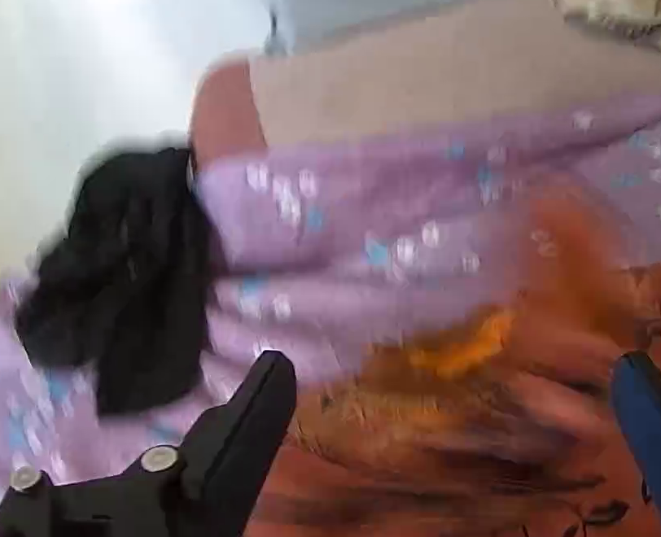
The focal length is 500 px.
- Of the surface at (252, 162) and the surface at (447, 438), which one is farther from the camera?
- That would be the surface at (252, 162).
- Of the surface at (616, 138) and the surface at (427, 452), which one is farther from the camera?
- That would be the surface at (616, 138).
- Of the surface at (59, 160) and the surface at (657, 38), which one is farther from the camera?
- That would be the surface at (59, 160).
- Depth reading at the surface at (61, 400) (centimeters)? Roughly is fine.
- Its depth is about 53 centimetres.
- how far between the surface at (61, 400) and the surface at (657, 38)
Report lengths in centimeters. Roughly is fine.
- I get 92 centimetres.
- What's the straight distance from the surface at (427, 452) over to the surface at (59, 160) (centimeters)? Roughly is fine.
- roughly 85 centimetres
